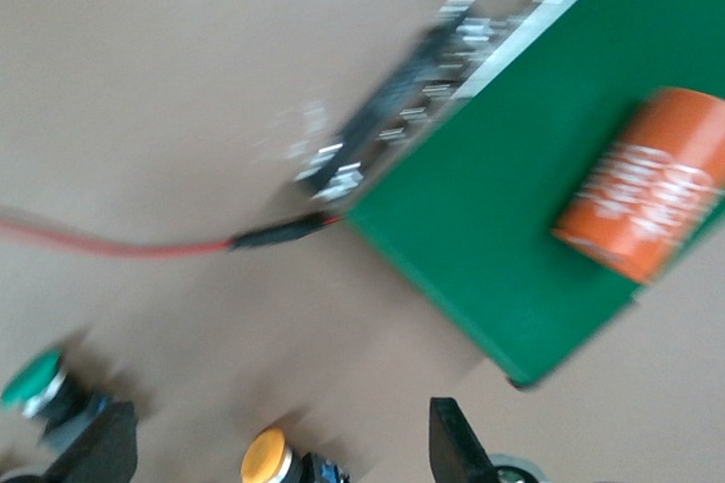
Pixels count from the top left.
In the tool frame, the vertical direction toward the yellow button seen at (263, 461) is down.
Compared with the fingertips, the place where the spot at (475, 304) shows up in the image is higher.
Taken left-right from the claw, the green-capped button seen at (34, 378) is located 15.6 centimeters left.
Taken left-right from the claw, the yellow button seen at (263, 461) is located 2.5 centimeters left.
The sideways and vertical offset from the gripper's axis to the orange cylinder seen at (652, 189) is 16.1 centimeters right and 7.1 centimeters up.
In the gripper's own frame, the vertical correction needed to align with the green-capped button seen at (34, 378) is 4.0 centimeters down.
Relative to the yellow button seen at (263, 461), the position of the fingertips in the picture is higher.
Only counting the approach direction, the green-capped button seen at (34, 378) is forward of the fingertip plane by 12.3 centimeters.
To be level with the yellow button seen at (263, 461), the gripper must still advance 15.0 centimeters.
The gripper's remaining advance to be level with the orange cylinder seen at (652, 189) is 6.5 centimeters.
